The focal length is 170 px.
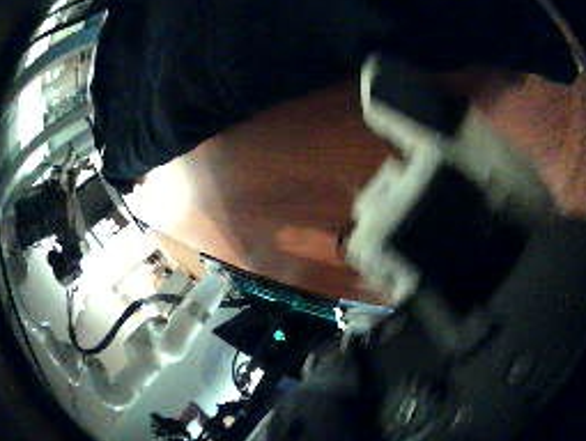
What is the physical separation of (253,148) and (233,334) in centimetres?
58.3

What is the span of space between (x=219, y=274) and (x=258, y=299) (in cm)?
14.7

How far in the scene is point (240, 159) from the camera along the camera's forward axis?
126 millimetres

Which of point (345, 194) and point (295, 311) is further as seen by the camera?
point (295, 311)

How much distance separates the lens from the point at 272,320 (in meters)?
0.454

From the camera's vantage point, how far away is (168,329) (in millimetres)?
379

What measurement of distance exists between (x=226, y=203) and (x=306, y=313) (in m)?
0.385

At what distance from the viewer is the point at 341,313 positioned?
33.5 centimetres

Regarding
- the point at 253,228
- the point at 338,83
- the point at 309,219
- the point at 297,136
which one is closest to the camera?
the point at 338,83

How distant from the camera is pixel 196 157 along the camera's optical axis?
6.00 inches

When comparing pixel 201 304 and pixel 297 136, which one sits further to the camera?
pixel 201 304

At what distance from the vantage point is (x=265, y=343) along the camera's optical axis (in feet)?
1.310

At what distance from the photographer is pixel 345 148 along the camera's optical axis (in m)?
0.086

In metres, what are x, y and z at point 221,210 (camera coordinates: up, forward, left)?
(0.010, 0.188, 0.080)

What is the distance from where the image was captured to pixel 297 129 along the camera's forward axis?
91 millimetres

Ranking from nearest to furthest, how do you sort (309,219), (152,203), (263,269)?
(309,219) < (263,269) < (152,203)

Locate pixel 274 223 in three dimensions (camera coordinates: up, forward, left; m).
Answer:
(-0.003, 0.157, 0.017)

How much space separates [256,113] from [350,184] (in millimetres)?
74

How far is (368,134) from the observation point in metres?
0.076

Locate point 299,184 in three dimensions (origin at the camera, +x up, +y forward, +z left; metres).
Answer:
(0.024, 0.116, -0.005)

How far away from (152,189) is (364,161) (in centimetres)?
36.5

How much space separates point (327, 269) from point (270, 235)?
2.59 inches

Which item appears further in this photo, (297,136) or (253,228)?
(253,228)
